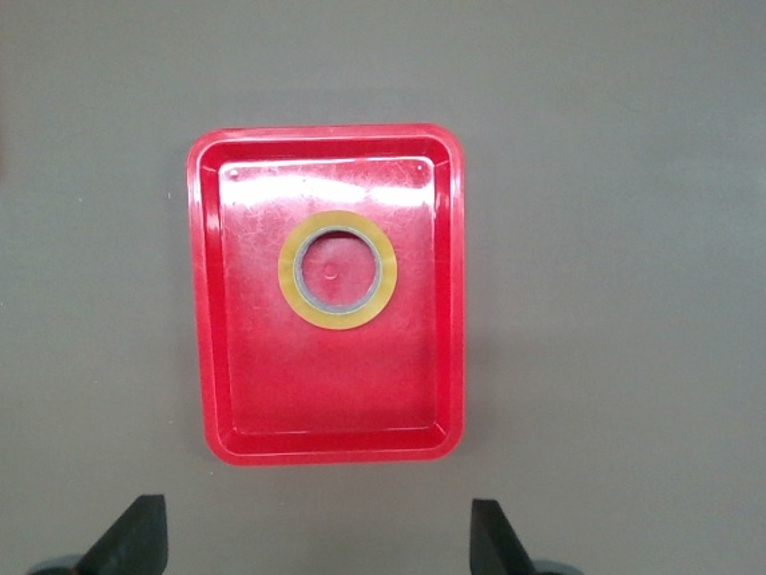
Is the pointing axis of your fingers within 30mm of the tray @ x=328, y=401? Reply YES or NO.
=> NO
How far should the end effector advance along its axis to be level with the tray @ x=328, y=401? (in mm)
=> Around 382mm forward.
